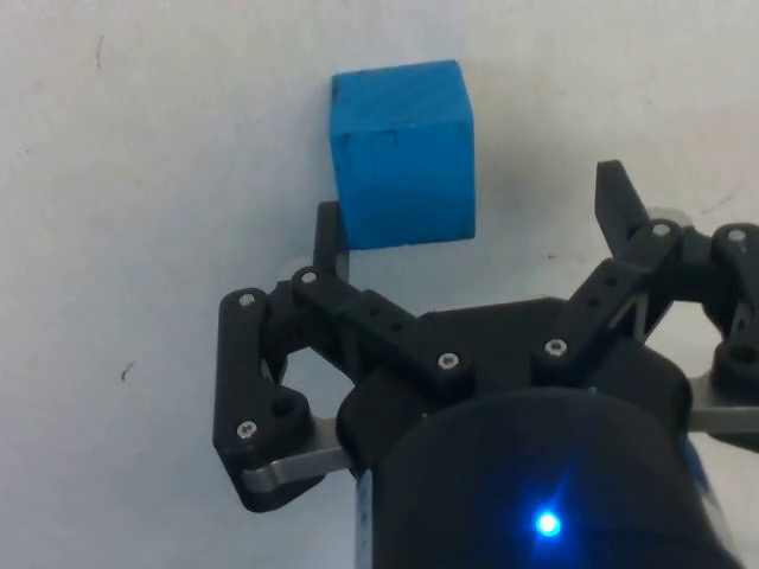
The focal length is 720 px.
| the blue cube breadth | 1.8 inches |
